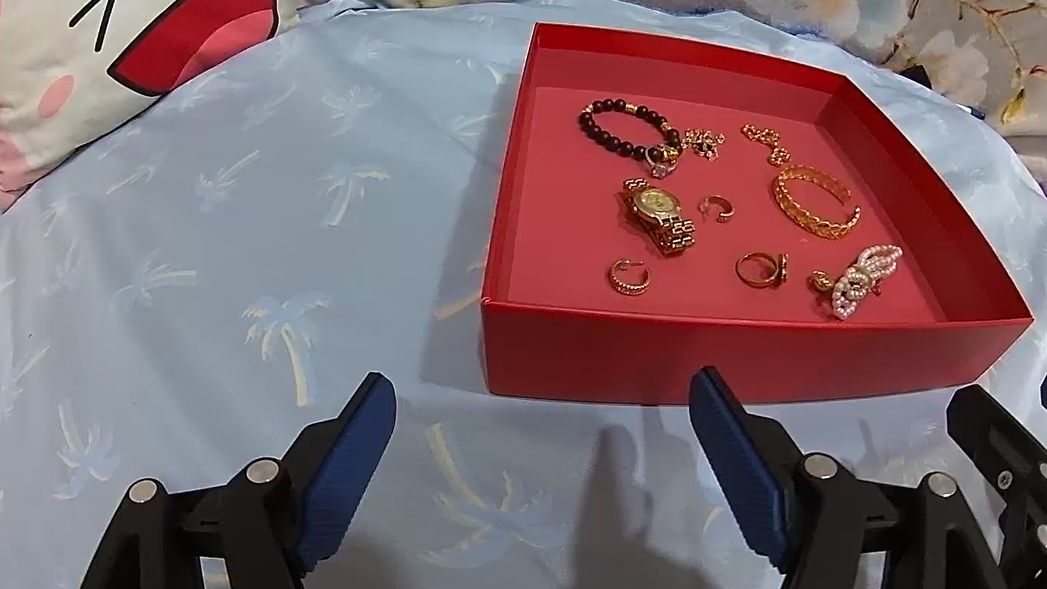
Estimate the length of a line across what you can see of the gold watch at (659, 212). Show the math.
Real size ≈ 2.2 cm
Edge pixels: (641, 228), (677, 198)
Size in the image = √((677 - 641)² + (228 - 198)²) = 47 px
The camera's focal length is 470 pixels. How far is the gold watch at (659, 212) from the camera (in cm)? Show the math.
Distance = focal length · real size / size in the image = 470 · 2.2 / 47 = 22.0 cm
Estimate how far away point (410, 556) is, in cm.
10.6
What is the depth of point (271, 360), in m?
0.15
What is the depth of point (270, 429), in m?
0.13
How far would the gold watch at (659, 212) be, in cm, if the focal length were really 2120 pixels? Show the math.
Distance = focal length · real size / size in the image = 2120 · 2.2 / 47 = 99.2 cm
